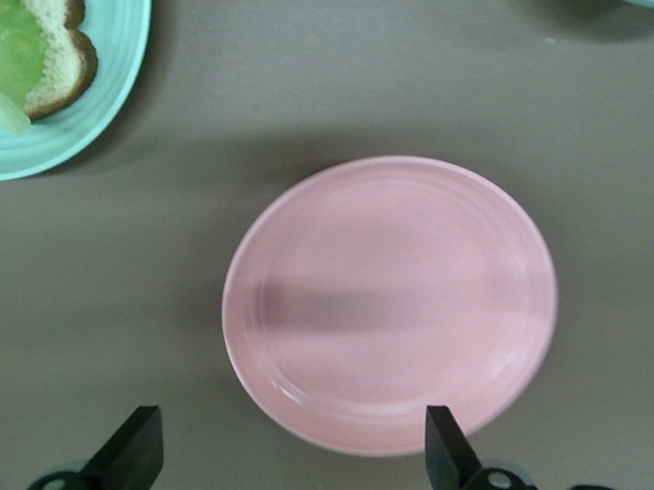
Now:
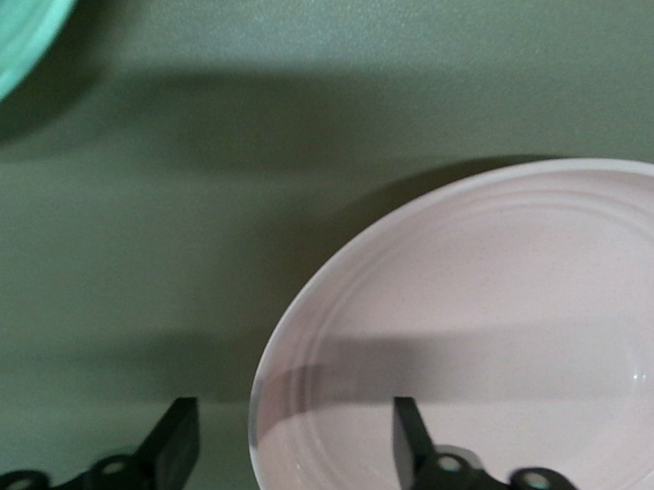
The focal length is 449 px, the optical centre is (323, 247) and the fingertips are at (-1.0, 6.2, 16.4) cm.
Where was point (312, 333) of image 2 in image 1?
[255, 291]
